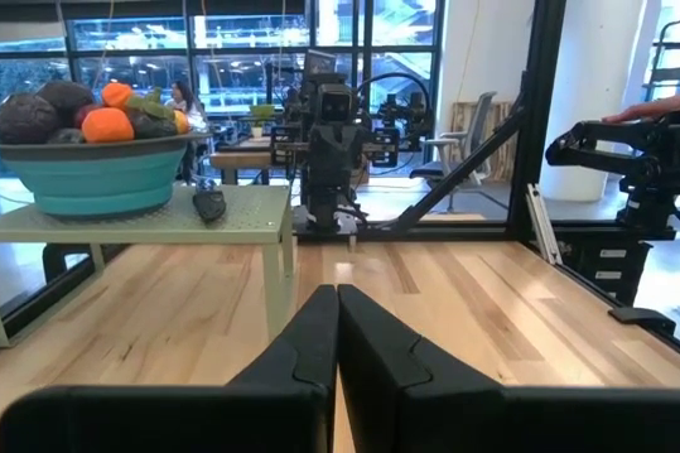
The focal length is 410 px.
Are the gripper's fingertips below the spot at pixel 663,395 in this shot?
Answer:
no
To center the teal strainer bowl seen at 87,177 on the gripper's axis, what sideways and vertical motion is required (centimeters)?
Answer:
21.5 to the left, 2.7 down
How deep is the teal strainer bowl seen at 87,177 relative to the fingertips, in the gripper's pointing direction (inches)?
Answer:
11.0
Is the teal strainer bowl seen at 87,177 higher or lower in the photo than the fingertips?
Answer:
higher
